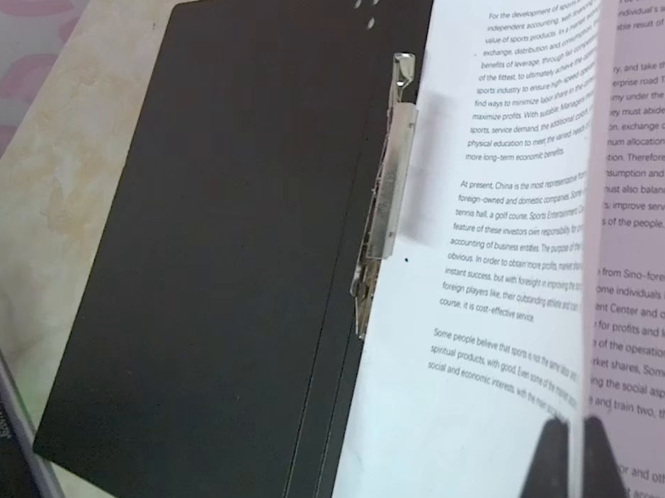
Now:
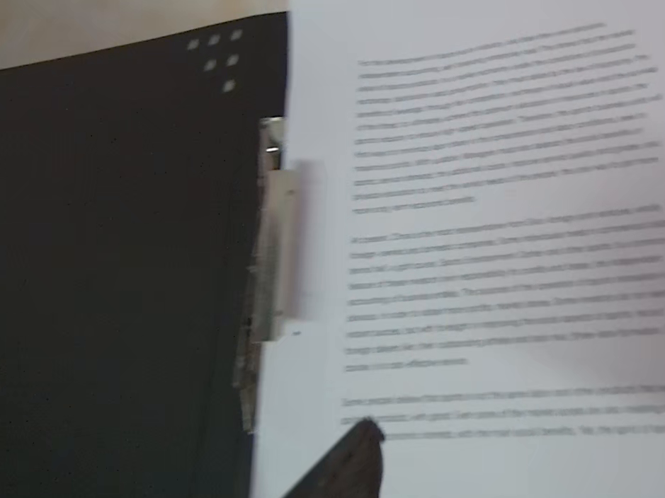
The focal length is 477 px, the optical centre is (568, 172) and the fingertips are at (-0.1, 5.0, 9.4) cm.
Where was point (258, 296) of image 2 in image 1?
[375, 216]
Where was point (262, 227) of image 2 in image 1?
[386, 154]
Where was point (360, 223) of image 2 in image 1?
[471, 169]
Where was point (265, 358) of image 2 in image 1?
[378, 274]
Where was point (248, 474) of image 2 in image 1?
[354, 374]
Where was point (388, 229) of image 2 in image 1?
[493, 177]
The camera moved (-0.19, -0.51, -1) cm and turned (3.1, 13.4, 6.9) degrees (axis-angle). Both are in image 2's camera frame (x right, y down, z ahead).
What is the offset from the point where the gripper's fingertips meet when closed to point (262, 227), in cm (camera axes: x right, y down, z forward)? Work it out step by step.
In image 1: (386, 154)
Lens distortion: small, but non-square pixels can throw off triangulation
Estimated depth ≈ 22.8 cm
Right of the camera ≈ -14.7 cm
Down from the camera ≈ 2.4 cm
Offset = (right, down, depth) - fingertips = (-14.7, 2.4, 22.8) - (-0.1, 5.0, 9.4) = (-14.6, -2.6, 13.4) cm
Between the fingers? no
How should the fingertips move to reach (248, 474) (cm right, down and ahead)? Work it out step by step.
In image 1: (354, 374)
Lens distortion: small
Corrected for the turn = (354, 374) rotated by (-3.1, -13.4, -6.9) degrees = (227, 474)
Disparity in x = 227 - 248 = -21 px
Pixels from centre = 227 - 568 = -341 px
Depth = (focal length · move right - pixels from centre · move ahead) / disparity = (477 · (-0.19) - (-341) · (-1)) / (-21) = (-90.63 - 341) / (-21) = -431.63 / (-21) = 20.6 cm
Right of the camera ≈ -13.9 cm
Down from the camera ≈ 12.2 cm
Offset = (right, down, depth) - fingertips = (-13.9, 12.2, 20.6) - (-0.1, 5.0, 9.4) = (-13.8, 7.2, 11.2) cm
Between the fingers? no
